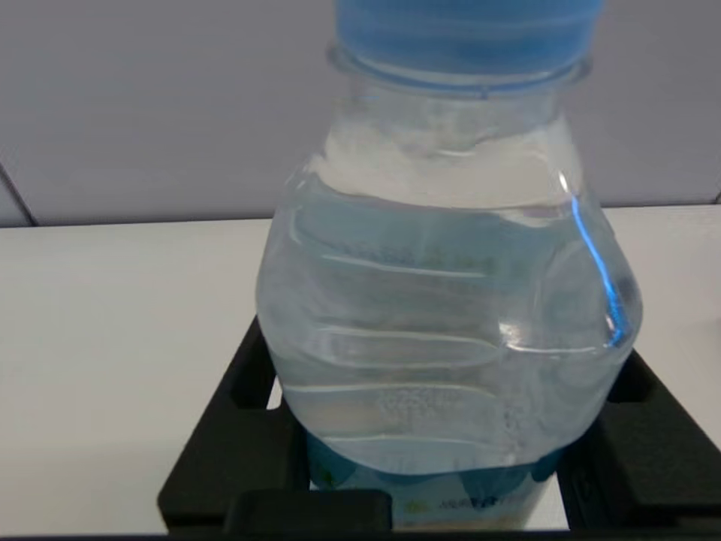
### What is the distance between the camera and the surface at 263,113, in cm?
Depth: 23.1 cm.

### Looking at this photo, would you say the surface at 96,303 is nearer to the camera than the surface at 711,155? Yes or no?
Yes.

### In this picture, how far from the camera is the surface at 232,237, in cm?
About 26.7 cm from the camera.

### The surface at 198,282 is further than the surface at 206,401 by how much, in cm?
Something like 4.4 cm.

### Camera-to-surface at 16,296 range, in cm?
23.3 cm, roughly.

